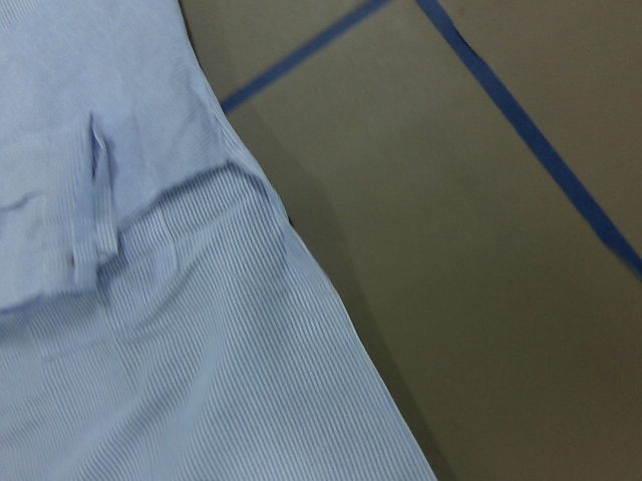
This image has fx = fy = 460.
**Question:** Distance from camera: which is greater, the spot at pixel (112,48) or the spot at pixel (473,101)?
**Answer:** The spot at pixel (112,48)

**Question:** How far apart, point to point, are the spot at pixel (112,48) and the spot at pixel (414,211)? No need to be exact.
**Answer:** ~24 centimeters

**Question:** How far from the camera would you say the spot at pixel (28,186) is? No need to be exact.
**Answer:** ~32 centimeters

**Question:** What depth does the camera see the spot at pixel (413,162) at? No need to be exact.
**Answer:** ~26 centimeters

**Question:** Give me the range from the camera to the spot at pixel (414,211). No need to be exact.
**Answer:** ~26 centimeters

